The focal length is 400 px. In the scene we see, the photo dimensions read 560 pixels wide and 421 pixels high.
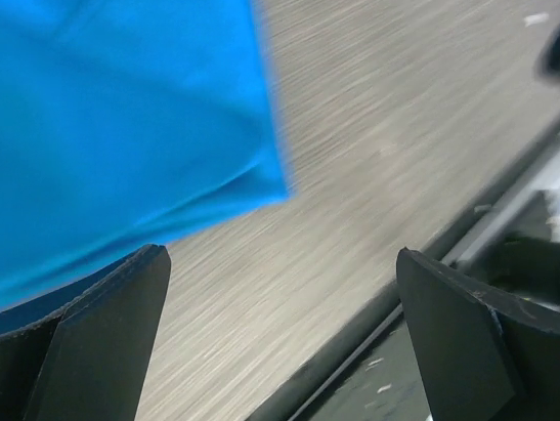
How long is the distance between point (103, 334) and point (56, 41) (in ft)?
0.486

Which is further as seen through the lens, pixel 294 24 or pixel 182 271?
pixel 294 24

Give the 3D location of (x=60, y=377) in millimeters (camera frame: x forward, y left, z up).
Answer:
(81, 44, -34)

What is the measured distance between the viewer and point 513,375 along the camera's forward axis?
75 mm

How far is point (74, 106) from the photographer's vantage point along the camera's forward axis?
18.8 cm

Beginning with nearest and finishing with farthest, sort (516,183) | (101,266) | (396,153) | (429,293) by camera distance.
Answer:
(429,293)
(101,266)
(396,153)
(516,183)

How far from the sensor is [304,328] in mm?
280

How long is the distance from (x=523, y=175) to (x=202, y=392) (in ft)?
1.249

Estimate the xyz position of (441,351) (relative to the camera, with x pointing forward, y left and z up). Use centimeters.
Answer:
(10.9, -4.5, -3.9)

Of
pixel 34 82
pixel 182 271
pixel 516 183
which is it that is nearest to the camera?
pixel 34 82

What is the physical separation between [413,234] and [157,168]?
0.217 m

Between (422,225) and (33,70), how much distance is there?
288 mm

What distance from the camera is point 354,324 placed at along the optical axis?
1.005 ft

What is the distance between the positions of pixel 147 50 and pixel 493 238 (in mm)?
346

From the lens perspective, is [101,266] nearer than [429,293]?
No

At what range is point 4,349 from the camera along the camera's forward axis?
65 millimetres

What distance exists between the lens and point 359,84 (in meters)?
0.284

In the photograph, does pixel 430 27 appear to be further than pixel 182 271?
Yes

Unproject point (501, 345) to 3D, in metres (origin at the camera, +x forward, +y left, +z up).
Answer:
(0.079, -0.044, -0.027)

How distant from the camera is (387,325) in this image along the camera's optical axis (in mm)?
327

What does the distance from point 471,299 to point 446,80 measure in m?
0.291

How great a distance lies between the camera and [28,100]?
180 millimetres

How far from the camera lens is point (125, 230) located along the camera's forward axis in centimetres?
20.2
